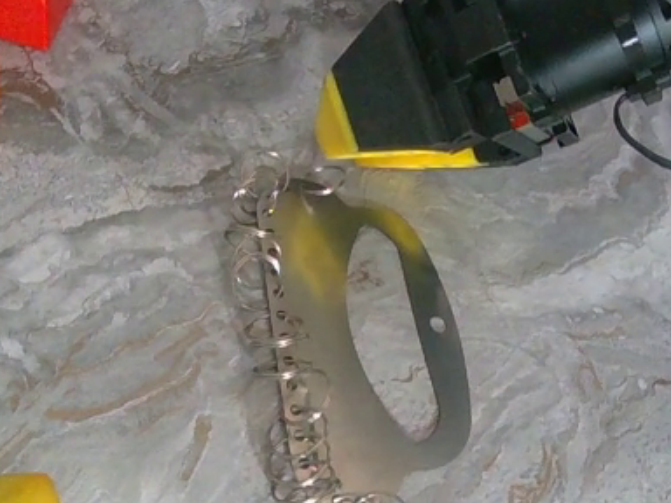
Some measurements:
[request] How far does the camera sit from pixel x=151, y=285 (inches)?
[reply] 10.6 in
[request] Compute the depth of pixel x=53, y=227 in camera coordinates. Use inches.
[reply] 10.7 in
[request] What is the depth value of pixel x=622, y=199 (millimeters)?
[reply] 388 mm
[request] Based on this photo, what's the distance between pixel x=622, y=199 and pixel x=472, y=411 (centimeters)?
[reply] 18.2 cm
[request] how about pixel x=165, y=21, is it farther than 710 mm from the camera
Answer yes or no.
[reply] no
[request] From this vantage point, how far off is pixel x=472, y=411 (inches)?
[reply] 11.0 in
